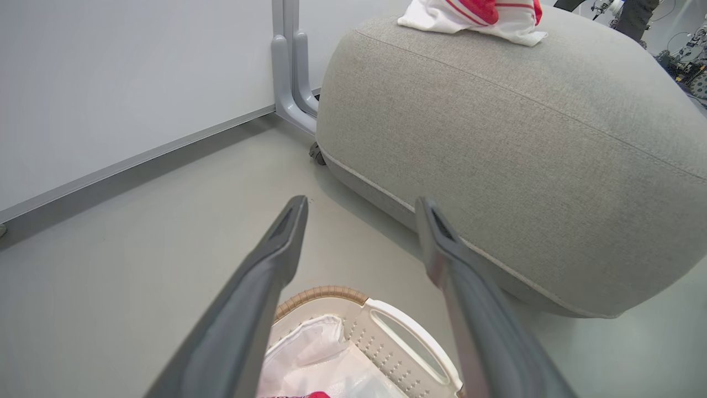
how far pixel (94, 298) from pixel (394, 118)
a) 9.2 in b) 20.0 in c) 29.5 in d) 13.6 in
b) 20.0 in
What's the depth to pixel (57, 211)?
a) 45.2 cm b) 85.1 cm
a) 45.2 cm
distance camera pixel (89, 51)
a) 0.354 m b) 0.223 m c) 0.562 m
a) 0.354 m
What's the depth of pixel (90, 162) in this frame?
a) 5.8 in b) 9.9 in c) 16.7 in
c) 16.7 in
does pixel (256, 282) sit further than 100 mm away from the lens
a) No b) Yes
a) No
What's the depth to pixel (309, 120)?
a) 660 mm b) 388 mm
a) 660 mm
